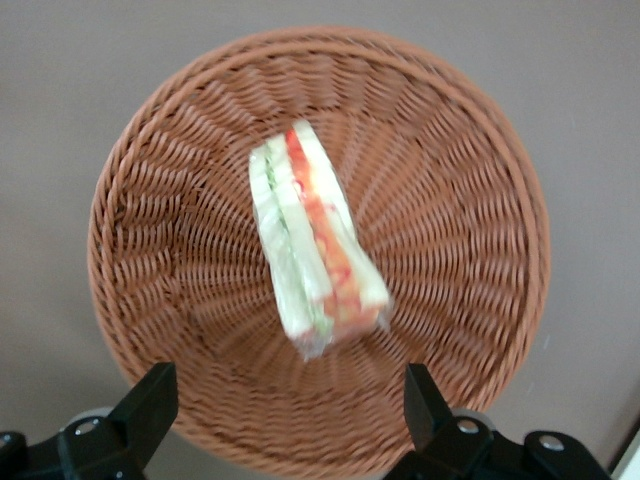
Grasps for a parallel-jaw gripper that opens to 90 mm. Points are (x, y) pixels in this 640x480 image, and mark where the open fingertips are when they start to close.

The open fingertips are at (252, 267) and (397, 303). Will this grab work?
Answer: Yes

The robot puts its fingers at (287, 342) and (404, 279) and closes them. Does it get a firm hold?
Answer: Yes

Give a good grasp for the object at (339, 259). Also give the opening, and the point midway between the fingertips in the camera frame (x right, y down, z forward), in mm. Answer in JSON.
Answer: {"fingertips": [[250, 295], [375, 218]], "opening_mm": 75, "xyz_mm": [-5, 6, 196]}

